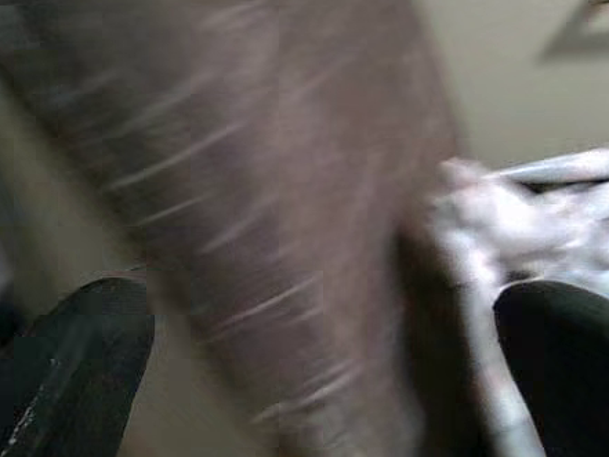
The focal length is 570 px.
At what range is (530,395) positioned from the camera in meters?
0.093

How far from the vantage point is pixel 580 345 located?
0.080 metres

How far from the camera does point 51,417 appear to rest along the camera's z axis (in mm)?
63

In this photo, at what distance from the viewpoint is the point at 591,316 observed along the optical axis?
0.080m

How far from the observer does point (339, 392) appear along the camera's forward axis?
236 mm

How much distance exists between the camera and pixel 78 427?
6.8 cm

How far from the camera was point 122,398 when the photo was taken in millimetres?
87

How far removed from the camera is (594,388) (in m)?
0.077

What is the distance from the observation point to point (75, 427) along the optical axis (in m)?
0.067

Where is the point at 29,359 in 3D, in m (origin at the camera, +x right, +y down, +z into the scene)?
(-0.035, 0.017, 0.069)
